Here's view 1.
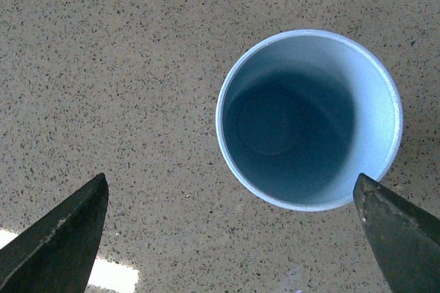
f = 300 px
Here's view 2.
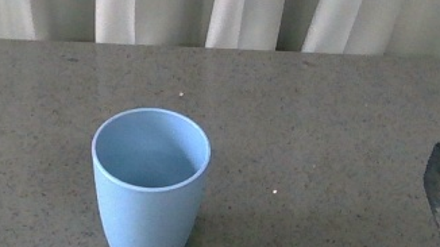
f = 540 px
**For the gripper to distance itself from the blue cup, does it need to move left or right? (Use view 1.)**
left

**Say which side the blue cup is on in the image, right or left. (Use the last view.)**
left

